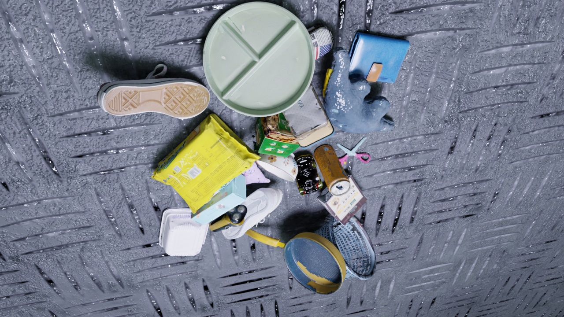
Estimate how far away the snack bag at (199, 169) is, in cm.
97.9
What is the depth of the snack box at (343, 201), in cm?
119.5
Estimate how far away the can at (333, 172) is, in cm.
106.4
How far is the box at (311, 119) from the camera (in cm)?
88.8
